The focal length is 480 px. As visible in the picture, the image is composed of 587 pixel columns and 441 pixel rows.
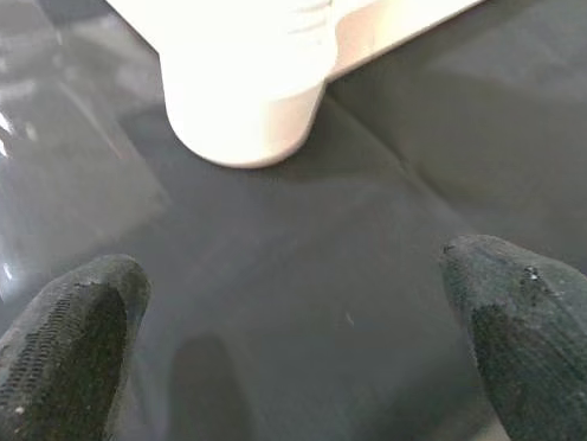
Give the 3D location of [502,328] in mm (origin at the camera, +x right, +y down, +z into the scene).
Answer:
(34, 17, 79)

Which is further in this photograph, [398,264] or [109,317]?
[398,264]

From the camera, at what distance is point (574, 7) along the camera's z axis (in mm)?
270

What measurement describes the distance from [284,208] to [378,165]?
4.3 centimetres

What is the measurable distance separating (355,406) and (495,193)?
0.333 feet

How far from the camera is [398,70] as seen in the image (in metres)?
0.221

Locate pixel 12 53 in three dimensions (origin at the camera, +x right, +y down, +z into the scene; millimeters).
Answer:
(-122, -72, 198)

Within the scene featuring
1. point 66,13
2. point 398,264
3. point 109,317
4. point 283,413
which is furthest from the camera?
point 66,13

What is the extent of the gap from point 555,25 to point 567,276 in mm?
236

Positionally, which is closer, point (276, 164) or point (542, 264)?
point (542, 264)

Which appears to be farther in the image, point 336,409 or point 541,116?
point 541,116

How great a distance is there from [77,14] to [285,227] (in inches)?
5.85

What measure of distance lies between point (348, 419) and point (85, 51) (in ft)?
0.595

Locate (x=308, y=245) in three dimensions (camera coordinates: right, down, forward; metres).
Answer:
(0.005, 0.009, 0.163)

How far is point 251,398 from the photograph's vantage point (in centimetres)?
13.1

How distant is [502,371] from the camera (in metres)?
0.080

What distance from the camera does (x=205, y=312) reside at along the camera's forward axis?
5.66 inches

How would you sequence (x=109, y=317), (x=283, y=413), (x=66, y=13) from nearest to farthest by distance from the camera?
1. (x=109, y=317)
2. (x=283, y=413)
3. (x=66, y=13)

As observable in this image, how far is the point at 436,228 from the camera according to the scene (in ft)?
0.575

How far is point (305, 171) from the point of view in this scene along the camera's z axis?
0.593ft

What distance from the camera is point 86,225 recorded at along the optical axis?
0.511 feet

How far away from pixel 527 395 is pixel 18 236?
148mm

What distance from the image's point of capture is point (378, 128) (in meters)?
0.199
